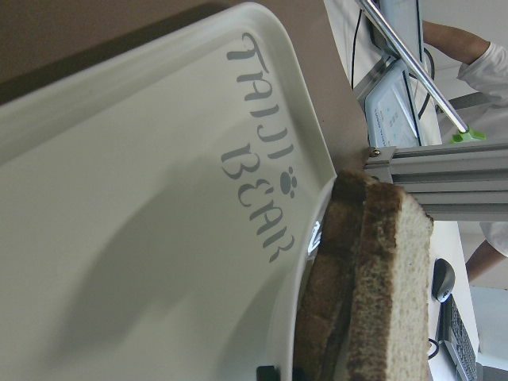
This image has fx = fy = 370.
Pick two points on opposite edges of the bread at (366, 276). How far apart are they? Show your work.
Physical size ≈ 4.8 cm
Opposite edges: (310, 275), (426, 279)
Size in the image = √((426 - 310)² + (279 - 275)²) = 116 px
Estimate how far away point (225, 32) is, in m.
0.20
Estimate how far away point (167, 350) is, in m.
0.16
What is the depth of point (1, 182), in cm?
11.6
